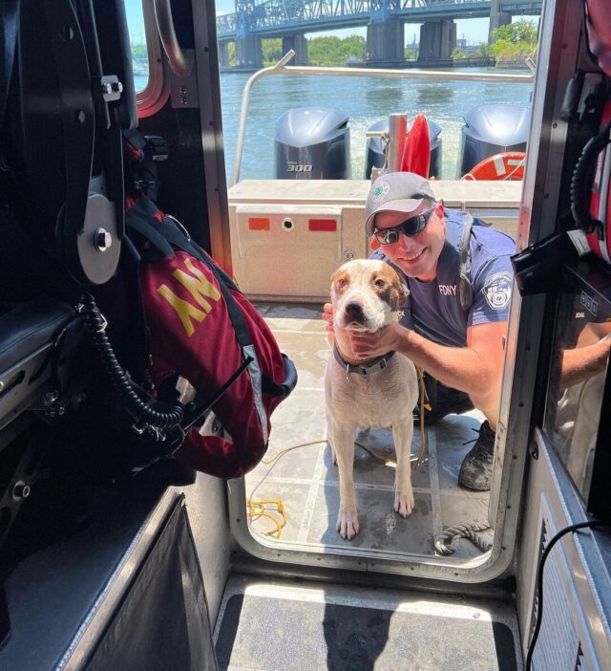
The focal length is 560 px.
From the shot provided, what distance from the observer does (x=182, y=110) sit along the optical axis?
151 cm

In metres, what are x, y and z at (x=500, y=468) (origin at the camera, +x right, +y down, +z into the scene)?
(0.62, 0.43, 1.80)

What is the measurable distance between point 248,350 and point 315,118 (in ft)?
20.0

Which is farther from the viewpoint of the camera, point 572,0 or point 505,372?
point 505,372

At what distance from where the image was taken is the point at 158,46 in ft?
4.88

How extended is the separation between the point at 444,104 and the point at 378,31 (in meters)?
5.64

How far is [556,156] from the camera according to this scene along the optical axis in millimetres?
1421

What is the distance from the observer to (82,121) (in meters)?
0.89

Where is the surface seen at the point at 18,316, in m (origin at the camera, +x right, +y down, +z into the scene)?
(-0.47, -0.03, 0.93)

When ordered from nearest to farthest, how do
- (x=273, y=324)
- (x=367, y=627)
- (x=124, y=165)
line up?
(x=124, y=165)
(x=367, y=627)
(x=273, y=324)

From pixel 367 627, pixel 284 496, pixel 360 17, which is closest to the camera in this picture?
pixel 367 627

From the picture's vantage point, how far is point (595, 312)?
121 centimetres

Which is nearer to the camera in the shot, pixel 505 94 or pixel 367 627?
pixel 367 627

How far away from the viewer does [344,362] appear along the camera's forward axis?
215cm

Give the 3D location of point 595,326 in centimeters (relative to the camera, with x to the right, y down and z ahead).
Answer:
(63, -2, 122)

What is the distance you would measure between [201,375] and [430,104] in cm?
1477

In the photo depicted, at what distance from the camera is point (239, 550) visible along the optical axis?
211cm

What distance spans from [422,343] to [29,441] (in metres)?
1.39

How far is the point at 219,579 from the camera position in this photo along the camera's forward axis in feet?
6.48

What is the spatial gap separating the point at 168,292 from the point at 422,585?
58.2 inches

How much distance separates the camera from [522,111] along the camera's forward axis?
6.74 m

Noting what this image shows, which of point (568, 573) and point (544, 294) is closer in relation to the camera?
point (568, 573)

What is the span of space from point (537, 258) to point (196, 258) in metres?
0.84
